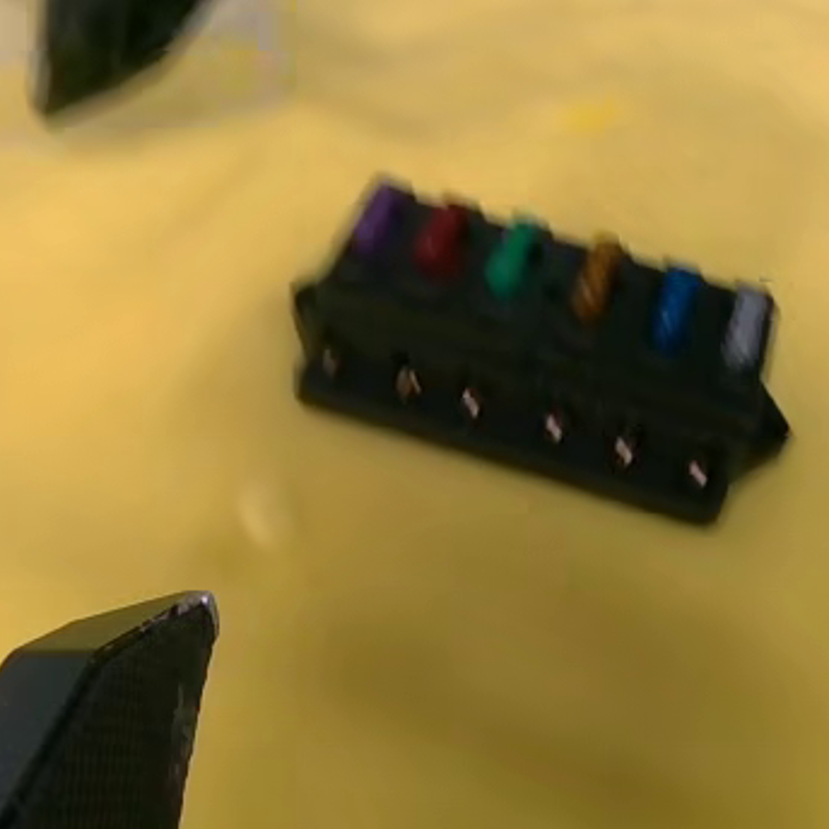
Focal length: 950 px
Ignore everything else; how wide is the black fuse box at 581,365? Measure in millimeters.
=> My estimate is 49 mm.
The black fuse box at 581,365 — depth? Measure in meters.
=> Maybe 0.190 m.
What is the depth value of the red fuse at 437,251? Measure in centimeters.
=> The depth is 19.5 cm.
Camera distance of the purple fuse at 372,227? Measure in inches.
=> Roughly 7.9 in.
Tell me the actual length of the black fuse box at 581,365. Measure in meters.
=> Around 0.107 m long.
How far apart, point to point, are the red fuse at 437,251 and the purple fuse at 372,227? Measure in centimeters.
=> 1.7 cm or so.
